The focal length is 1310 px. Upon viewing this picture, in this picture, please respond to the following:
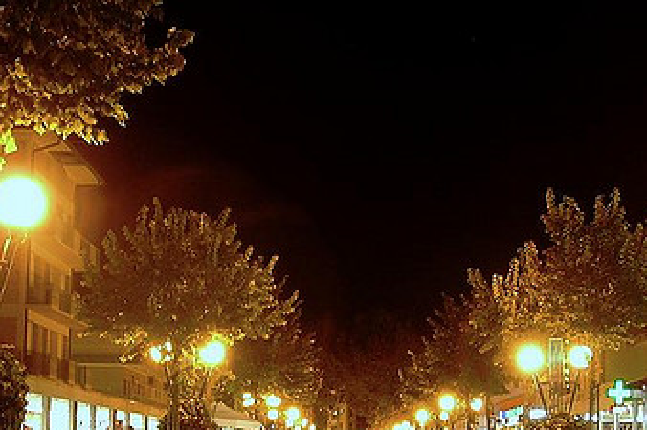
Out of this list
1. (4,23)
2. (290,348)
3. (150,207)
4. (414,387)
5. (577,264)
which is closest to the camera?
(4,23)

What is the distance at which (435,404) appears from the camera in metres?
56.5

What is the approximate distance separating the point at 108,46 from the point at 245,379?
36940mm

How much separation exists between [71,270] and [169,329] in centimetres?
3610

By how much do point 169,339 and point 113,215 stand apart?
49.0 metres

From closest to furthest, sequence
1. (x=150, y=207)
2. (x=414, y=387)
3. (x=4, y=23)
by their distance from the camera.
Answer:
(x=4, y=23) → (x=150, y=207) → (x=414, y=387)

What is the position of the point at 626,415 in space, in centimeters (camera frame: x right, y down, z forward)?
(1103, 730, 4707)

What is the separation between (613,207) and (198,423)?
404 inches

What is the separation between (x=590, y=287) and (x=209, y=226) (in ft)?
29.2

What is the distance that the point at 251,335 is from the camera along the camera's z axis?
104ft

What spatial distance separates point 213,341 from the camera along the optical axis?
29.2 meters

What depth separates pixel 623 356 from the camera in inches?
2429

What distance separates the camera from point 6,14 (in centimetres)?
1065

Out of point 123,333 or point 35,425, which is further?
point 35,425

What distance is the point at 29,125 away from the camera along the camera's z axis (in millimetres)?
11954

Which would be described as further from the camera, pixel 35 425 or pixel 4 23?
pixel 35 425

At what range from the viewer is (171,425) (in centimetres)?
2711

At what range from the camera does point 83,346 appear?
66119 mm

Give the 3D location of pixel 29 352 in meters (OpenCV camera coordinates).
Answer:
(-12.11, 5.69, 53.78)

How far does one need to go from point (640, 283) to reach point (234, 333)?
909 centimetres

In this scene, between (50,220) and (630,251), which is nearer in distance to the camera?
(630,251)

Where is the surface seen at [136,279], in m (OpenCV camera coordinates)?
(-4.22, 1.47, 29.54)

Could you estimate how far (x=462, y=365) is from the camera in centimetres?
4682
